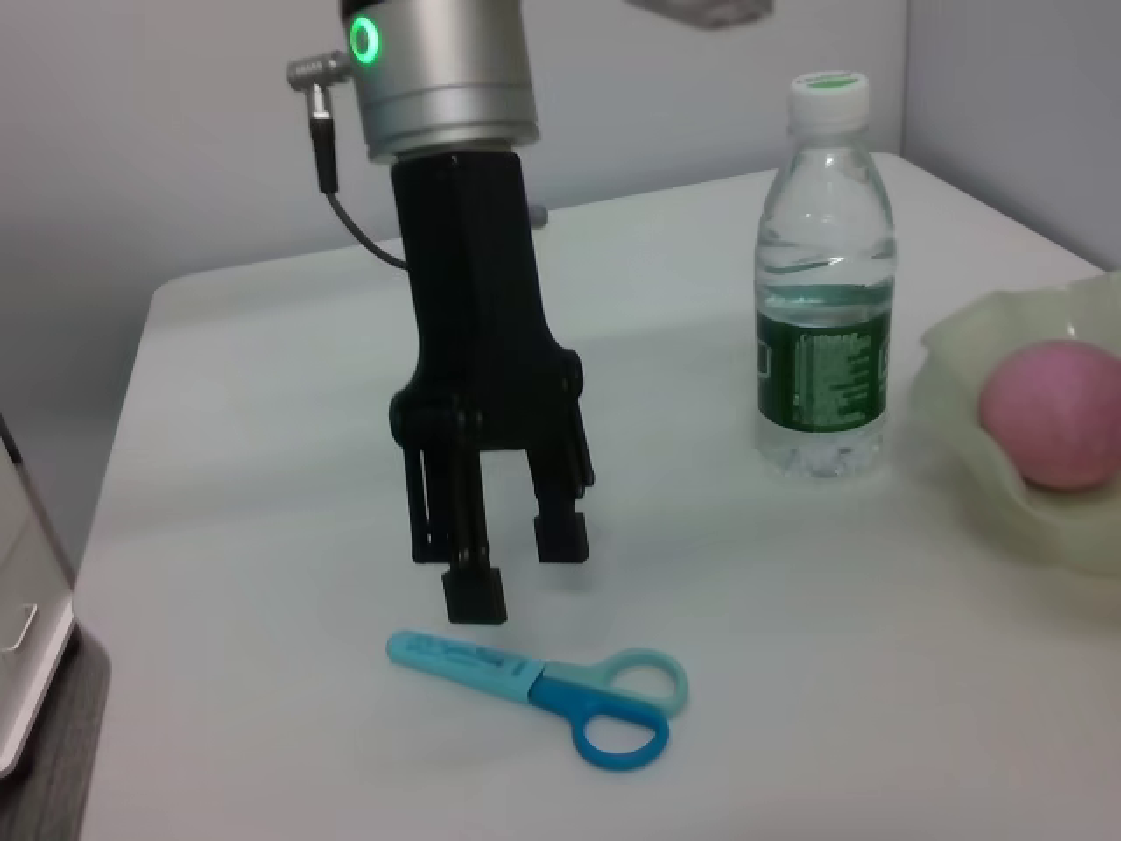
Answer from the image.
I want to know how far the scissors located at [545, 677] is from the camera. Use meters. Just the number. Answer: 0.407
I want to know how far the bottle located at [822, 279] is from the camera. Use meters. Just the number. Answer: 0.455
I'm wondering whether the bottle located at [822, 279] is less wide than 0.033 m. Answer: No.
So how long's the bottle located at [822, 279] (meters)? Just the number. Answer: 0.180
